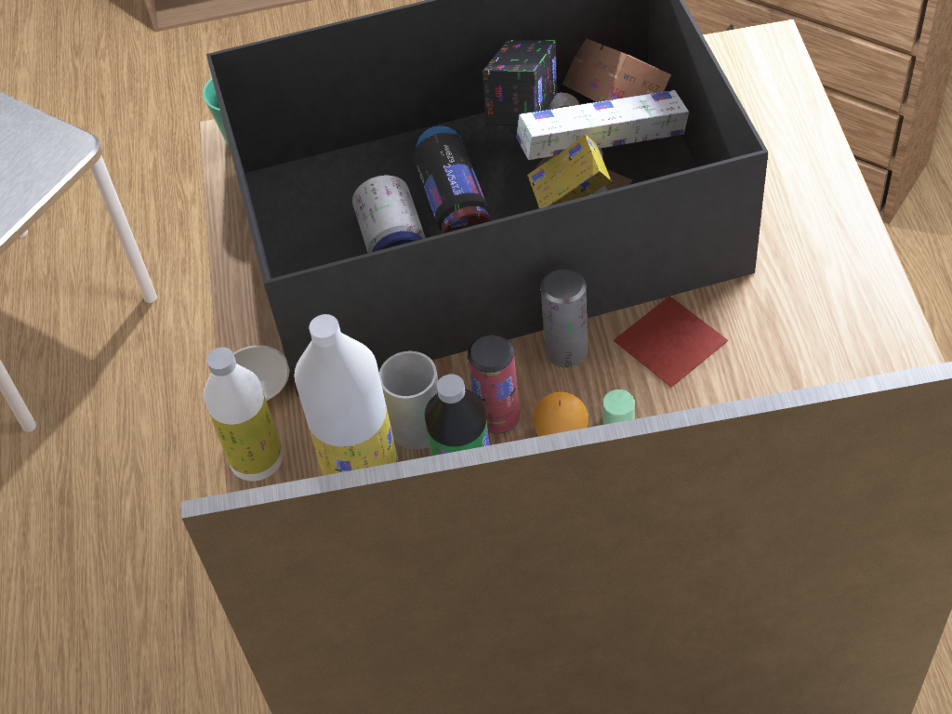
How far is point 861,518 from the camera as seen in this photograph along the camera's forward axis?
1747 millimetres

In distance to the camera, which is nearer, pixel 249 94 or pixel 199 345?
pixel 249 94

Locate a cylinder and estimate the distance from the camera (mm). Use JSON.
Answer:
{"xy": [617, 406], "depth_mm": 1760}

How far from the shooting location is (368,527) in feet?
5.199

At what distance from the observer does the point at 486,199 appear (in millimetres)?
2025

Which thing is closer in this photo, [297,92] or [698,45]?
[698,45]

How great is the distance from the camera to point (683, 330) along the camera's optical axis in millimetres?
1869

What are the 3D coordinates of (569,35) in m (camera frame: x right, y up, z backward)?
(0.128, 0.439, -2.055)

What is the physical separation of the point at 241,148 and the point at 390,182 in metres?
0.237

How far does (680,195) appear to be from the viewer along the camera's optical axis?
1759mm

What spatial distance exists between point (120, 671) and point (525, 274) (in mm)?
1312

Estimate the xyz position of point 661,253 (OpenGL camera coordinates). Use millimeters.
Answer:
(226, 126, -1834)

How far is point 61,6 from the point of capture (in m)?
3.803

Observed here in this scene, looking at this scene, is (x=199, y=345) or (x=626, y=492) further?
(x=199, y=345)

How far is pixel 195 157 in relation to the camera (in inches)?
135.69

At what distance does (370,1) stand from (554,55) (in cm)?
181.7

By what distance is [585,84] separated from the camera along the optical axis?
2.008 m

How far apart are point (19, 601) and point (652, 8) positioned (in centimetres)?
161.4

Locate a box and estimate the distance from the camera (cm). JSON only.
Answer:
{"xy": [570, 174], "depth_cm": 185.2}
